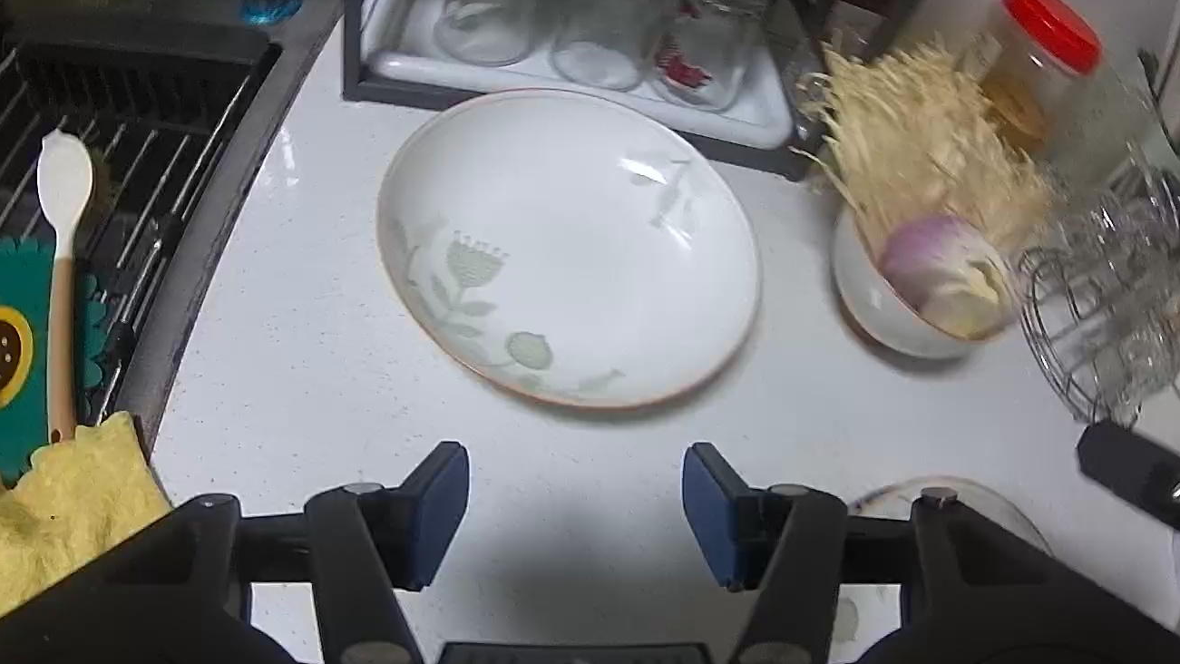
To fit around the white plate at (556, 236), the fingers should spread 18.4 centimetres.
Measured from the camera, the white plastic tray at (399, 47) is 39.5 centimetres away.
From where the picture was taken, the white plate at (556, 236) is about 34.8 centimetres away.
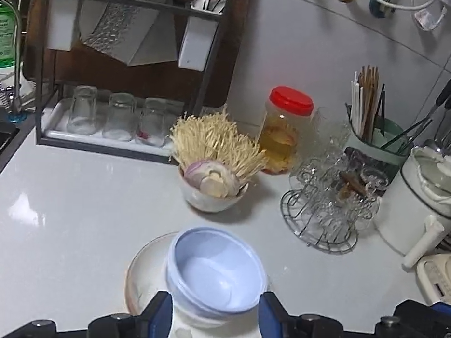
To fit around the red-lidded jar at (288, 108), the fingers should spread 8.1 centimetres.
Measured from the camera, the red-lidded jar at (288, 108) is 67.9 centimetres away.
